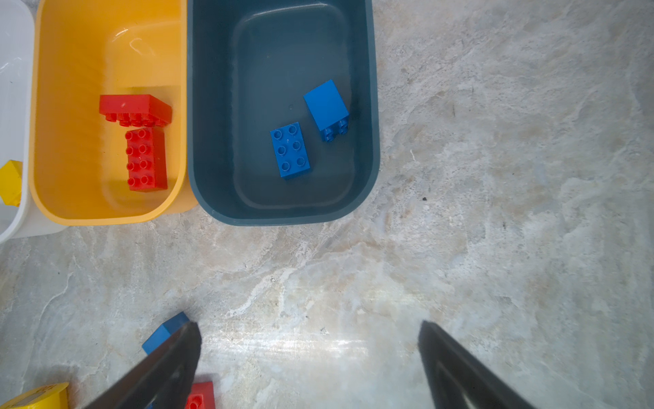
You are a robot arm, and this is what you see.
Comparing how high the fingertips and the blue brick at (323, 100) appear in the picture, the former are lower.
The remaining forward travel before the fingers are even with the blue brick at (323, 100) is 17.9cm.
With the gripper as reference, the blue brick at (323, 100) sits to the right.
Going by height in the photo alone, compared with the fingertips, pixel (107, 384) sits lower.
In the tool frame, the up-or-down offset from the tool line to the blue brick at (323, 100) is 7.2cm up.
